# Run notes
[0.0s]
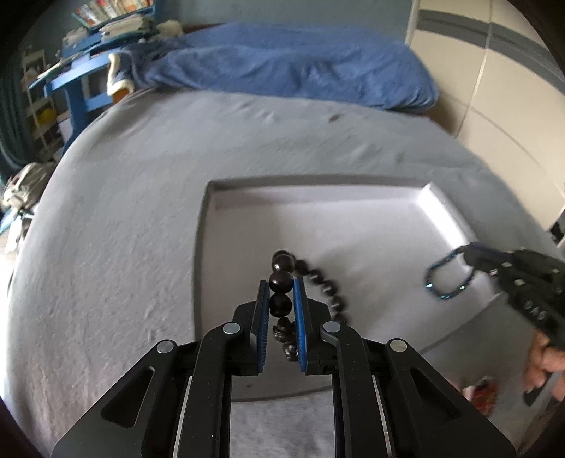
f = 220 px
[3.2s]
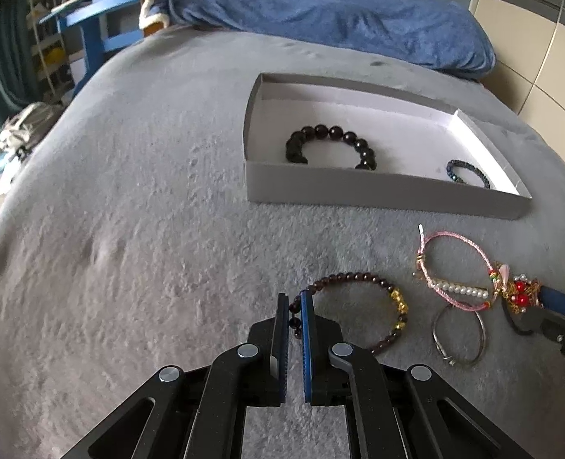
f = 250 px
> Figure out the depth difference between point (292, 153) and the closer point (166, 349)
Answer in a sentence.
Along the depth axis, point (292, 153) lies beyond point (166, 349) by 8.7 centimetres.
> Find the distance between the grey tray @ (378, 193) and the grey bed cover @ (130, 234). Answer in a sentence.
Measured point to point, the grey tray @ (378, 193) and the grey bed cover @ (130, 234) are 17.6 centimetres apart.
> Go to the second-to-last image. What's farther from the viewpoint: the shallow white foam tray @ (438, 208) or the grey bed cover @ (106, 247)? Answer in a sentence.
Looking at the shallow white foam tray @ (438, 208) and the grey bed cover @ (106, 247), the one further back is the shallow white foam tray.
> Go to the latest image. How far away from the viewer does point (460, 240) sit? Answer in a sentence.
Point (460, 240) appears at a camera distance of 17.1 centimetres.
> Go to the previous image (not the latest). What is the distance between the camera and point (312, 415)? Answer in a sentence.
Measured from the camera, point (312, 415) is 10.7 centimetres away.
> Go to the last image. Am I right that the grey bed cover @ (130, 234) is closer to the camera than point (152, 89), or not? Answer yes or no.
Yes.
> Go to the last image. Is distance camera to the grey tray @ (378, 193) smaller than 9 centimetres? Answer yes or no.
No.
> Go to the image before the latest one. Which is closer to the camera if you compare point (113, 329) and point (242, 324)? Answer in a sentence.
Between point (113, 329) and point (242, 324), the one that comes first in depth is point (242, 324).
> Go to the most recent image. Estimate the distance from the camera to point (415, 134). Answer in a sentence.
Along the camera's viewing axis, point (415, 134) is 26.7 centimetres out.
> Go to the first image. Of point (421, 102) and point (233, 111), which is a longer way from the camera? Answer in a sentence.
From the camera's viewpoint, the farther of point (421, 102) and point (233, 111) is point (421, 102).
